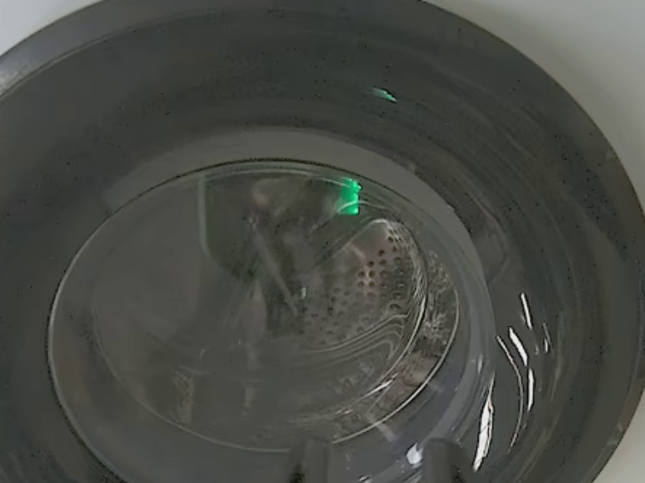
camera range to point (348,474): 20.9 in.
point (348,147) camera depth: 15.4 in.
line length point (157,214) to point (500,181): 7.9 in.
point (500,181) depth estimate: 15.4 in.
